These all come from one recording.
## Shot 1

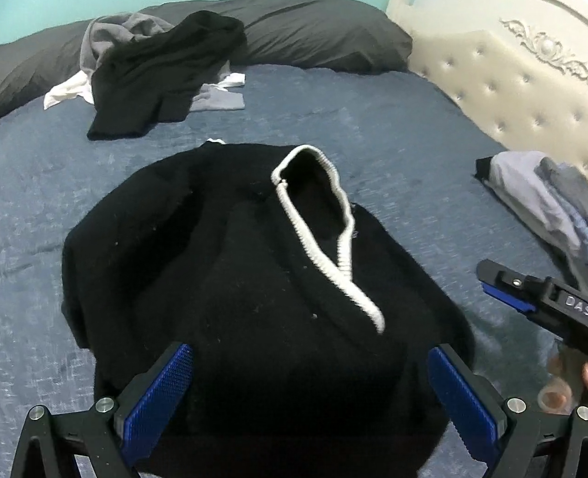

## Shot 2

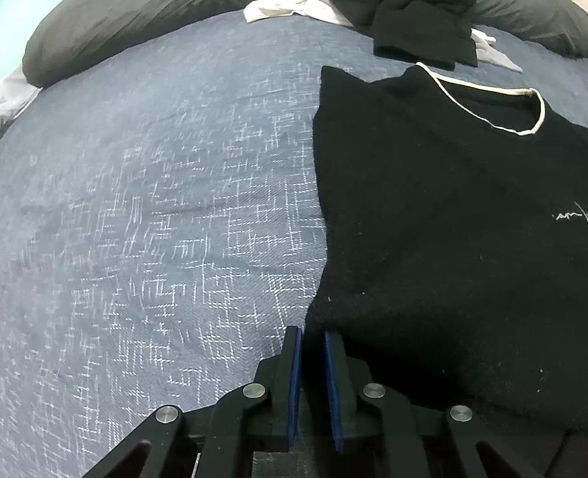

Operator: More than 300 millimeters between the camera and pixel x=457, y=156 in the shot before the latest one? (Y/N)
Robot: Y
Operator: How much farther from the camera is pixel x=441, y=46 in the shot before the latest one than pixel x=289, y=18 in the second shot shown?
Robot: 358 millimeters
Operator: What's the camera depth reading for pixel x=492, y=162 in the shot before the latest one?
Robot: roughly 465 millimeters
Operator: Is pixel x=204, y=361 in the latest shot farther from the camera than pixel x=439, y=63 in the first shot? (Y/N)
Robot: N
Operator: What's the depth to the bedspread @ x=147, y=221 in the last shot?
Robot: roughly 178 millimeters
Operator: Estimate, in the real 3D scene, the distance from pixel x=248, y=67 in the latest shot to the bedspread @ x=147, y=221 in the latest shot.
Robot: roughly 230 millimeters
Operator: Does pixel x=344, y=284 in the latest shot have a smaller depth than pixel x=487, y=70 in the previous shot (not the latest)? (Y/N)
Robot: Y
